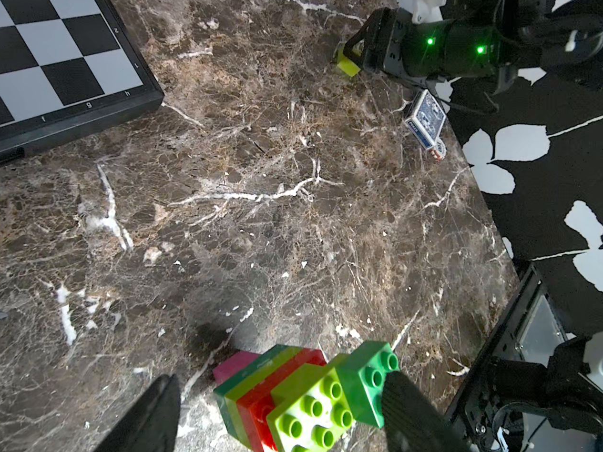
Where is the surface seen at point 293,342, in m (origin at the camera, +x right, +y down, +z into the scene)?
(-0.010, 0.110, 0.334)

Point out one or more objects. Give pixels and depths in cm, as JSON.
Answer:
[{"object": "loose lime brick", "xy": [347, 65], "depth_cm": 47.3}, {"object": "green toy block", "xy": [301, 402], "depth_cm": 18.4}]

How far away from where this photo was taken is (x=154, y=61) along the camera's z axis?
29.7 centimetres

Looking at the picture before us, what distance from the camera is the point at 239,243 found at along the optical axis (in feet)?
1.041

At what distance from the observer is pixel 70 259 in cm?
22.8

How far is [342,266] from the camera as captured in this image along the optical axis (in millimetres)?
396

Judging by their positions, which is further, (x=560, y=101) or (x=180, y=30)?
(x=560, y=101)

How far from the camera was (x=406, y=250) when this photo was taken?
0.478 meters

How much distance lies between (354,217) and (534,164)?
0.463 m

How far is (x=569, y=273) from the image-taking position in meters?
0.696

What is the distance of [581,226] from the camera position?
0.656 metres

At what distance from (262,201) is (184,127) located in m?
0.106

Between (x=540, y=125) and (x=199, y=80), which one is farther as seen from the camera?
(x=540, y=125)

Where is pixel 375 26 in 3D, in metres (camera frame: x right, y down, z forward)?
(0.089, -0.229, 0.386)

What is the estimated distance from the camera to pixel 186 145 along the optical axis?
0.302 metres

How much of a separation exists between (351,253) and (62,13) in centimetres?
36.1

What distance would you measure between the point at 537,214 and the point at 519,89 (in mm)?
238
